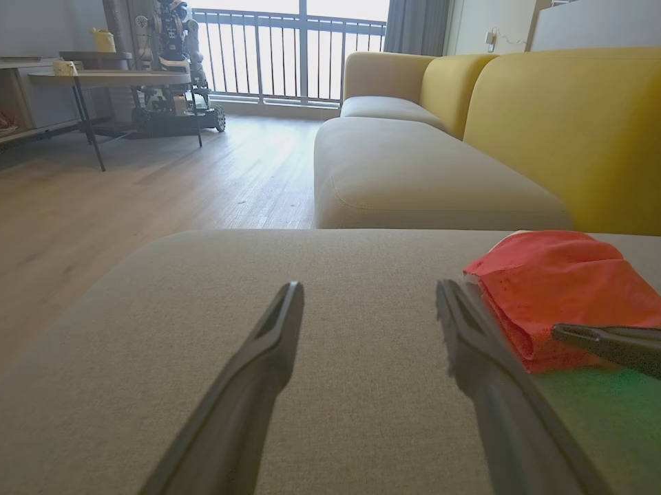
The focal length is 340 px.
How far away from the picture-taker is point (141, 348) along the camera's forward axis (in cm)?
28.5

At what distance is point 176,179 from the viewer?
1.89 m

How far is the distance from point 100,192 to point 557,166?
1881 millimetres

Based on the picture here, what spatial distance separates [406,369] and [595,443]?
0.442 feet

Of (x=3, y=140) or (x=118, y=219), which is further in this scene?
(x=3, y=140)

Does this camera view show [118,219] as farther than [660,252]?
Yes

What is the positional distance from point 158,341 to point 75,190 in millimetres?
1799

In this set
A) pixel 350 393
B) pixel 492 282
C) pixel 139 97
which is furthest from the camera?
pixel 139 97

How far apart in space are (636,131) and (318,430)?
0.81 metres

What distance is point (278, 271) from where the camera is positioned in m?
0.38

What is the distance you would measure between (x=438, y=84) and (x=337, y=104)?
1921mm

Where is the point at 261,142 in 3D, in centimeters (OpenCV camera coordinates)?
(-52.3, -81.5, 272.5)

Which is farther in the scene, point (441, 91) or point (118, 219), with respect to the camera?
point (441, 91)

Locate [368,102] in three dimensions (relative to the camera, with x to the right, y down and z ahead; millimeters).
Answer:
(260, -970, 2274)

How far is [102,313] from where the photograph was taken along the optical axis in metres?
0.34

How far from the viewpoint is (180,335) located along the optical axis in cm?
29.6

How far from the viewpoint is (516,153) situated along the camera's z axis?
1072 mm

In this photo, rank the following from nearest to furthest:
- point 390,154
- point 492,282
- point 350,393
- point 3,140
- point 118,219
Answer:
1. point 350,393
2. point 492,282
3. point 390,154
4. point 118,219
5. point 3,140

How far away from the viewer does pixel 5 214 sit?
4.765 ft

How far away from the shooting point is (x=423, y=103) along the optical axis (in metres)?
2.53

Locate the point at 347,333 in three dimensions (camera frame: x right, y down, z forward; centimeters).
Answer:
(1.5, 7.4, 28.6)

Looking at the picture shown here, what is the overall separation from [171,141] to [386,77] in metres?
1.72

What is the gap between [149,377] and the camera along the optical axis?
0.844 feet
